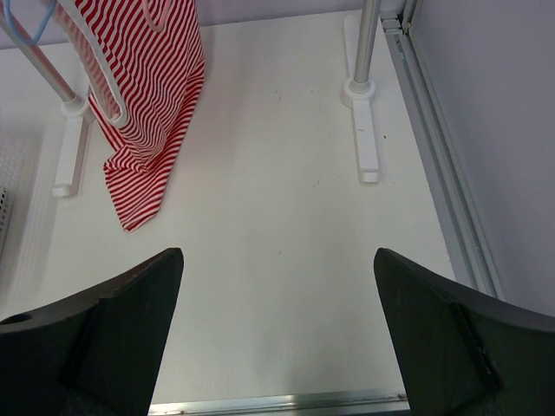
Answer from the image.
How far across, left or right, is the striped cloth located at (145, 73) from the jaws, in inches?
Left: 6.8 inches.
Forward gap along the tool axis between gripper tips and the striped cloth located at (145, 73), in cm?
Approximately 33.9 centimeters.
